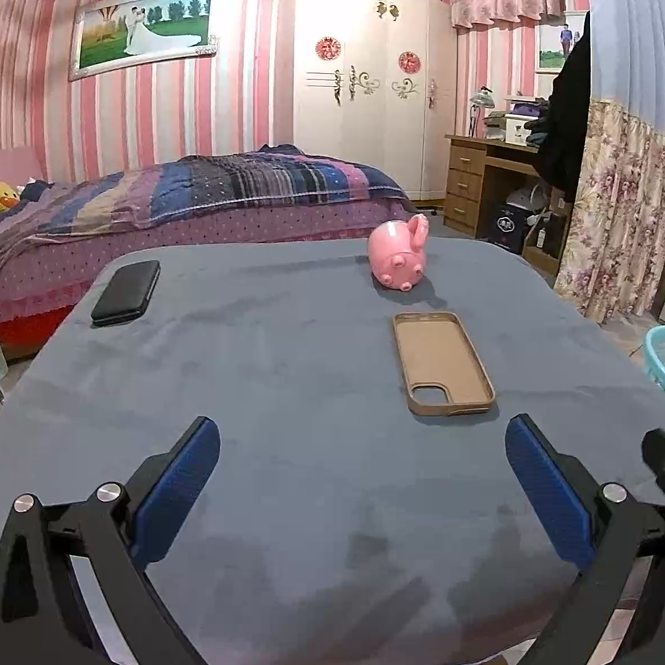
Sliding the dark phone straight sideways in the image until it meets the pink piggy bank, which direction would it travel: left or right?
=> Right.
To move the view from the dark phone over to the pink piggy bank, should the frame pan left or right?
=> Right.
